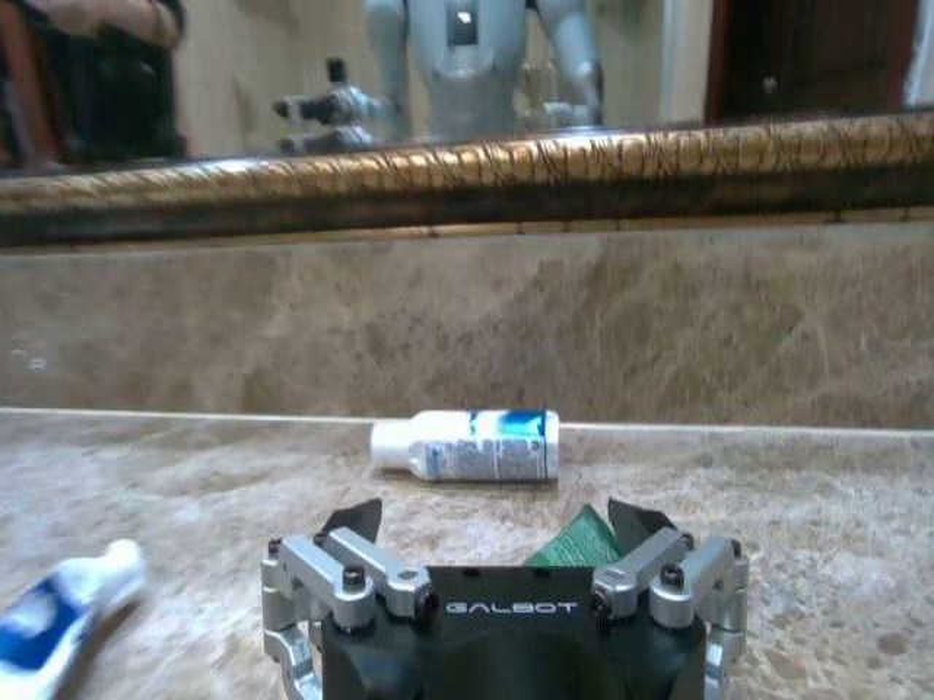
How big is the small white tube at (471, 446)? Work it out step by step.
Actual size ≈ 14.1 cm
Opposite edges: (369, 446), (558, 446)
Size in the image = 558 - 369 = 189 px
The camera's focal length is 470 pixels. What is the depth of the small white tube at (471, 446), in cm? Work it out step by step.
Distance = focal length × actual size / size in the image = 470 × 14.1 / 189 = 35.1 cm
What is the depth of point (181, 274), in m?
0.433
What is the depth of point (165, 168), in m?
0.400
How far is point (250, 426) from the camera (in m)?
0.446
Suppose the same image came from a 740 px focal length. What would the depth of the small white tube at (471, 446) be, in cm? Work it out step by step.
Distance = focal length × actual size / size in the image = 740 × 14.1 / 189 = 55.2 cm
